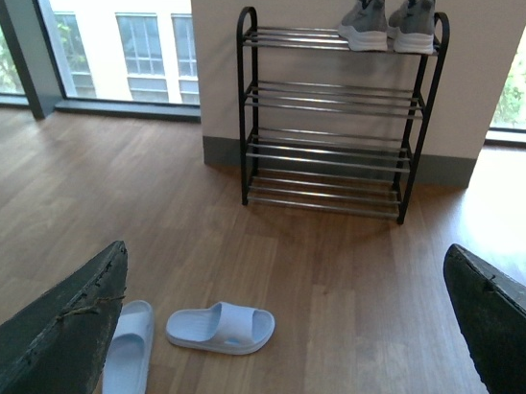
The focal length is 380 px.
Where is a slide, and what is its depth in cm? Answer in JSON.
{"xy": [222, 328], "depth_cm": 76.6}
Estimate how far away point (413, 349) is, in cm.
76.3
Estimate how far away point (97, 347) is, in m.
0.084
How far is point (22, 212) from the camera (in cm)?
113.1
